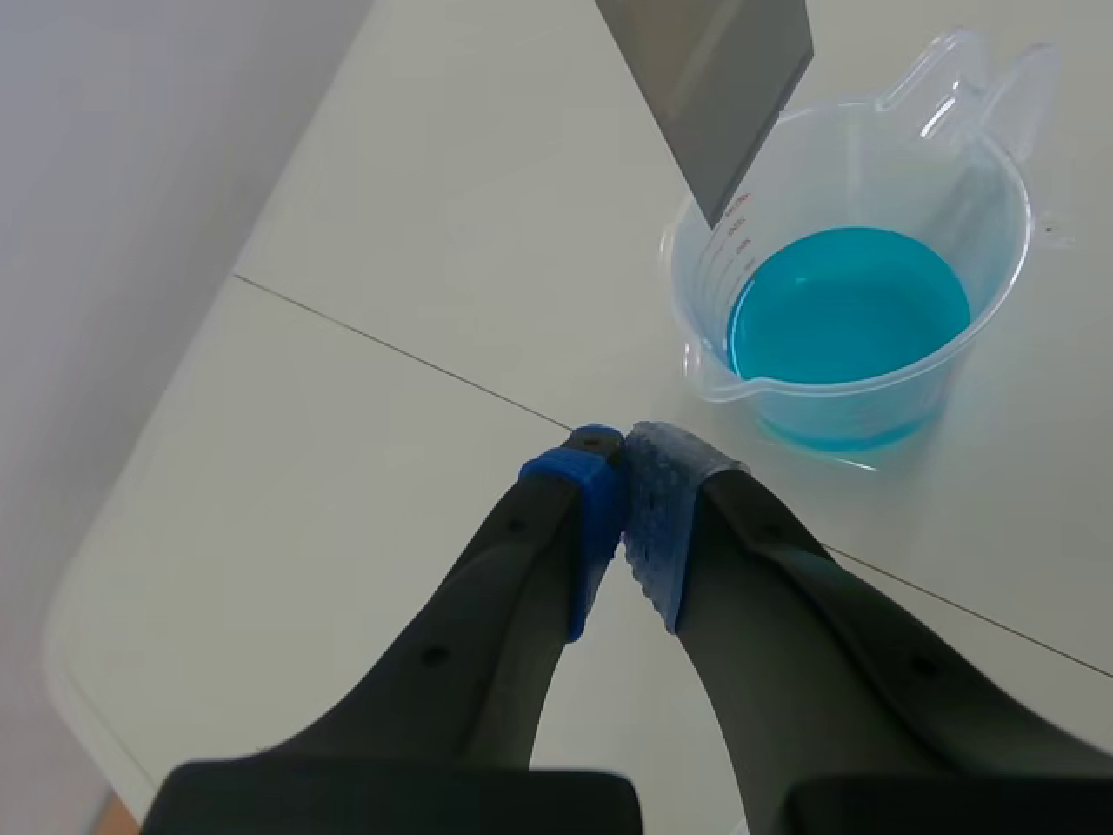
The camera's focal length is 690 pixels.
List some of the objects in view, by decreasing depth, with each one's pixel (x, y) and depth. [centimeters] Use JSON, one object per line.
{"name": "blue liquid", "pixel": [832, 307], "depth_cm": 25.2}
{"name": "clear plastic measuring cup", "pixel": [938, 159], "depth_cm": 20.4}

